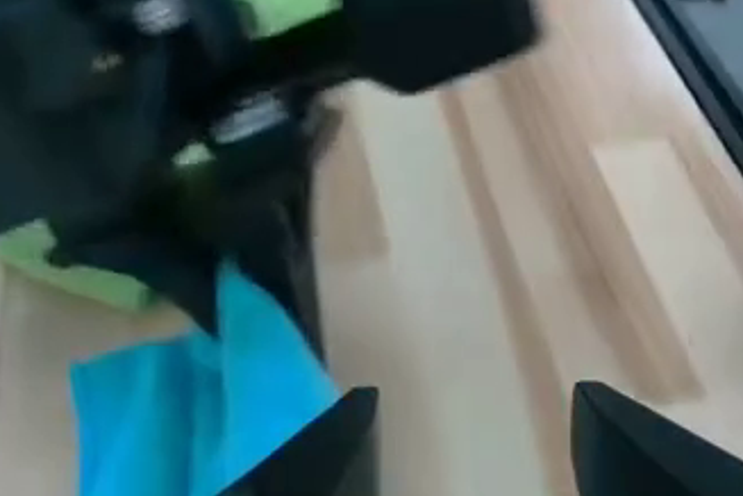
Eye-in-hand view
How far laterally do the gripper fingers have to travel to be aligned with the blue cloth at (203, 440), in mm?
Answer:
70 mm to the left.
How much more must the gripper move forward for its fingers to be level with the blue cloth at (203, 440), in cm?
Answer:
9 cm.
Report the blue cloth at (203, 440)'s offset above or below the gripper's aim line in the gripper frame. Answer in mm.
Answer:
61 mm down.
